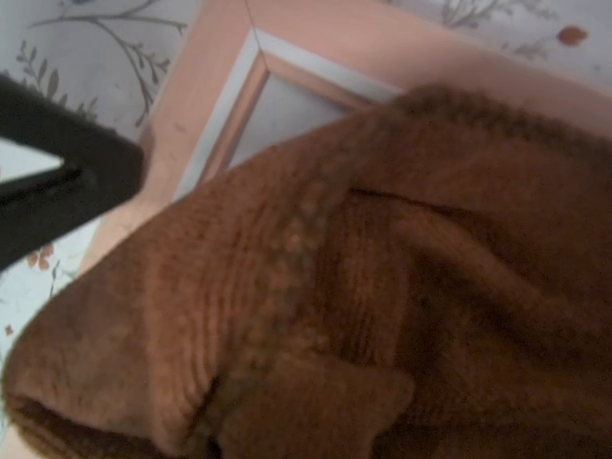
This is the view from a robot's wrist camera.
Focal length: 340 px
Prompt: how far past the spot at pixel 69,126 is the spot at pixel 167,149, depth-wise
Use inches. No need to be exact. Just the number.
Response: 1

